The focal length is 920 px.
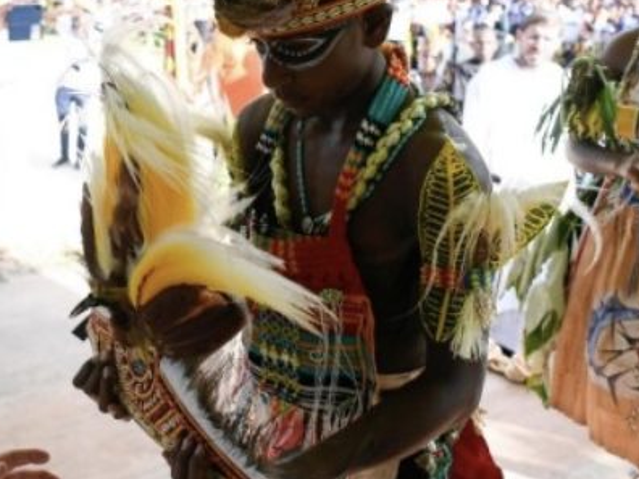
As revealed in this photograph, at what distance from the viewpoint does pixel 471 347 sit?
5.61 feet

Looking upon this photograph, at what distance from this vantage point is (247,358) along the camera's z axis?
194 cm

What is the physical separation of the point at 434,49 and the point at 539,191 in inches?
401

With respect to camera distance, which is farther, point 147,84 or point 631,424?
point 631,424

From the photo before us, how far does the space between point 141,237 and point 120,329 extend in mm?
176

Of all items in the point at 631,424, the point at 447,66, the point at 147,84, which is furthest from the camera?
the point at 447,66

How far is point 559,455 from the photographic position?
4.19 m

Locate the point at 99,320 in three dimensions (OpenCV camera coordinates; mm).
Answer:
(-413, 153, 1700)

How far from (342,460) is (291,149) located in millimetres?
615

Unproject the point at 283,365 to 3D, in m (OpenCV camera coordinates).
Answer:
(-0.08, 0.25, 1.86)

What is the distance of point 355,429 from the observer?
1.70 meters

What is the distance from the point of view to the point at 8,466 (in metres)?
1.83

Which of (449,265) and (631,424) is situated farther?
(631,424)

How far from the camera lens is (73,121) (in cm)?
240

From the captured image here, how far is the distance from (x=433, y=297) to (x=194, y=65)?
1448 mm

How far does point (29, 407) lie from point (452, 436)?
102 inches

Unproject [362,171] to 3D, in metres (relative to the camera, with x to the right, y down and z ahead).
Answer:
(0.07, -0.13, 1.72)

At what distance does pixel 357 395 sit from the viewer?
72.1 inches

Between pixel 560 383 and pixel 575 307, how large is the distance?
279 millimetres

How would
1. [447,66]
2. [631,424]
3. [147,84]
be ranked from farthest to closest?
[447,66]
[631,424]
[147,84]

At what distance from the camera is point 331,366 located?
1.81m

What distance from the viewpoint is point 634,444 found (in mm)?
3085

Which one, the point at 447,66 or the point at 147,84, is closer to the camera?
the point at 147,84
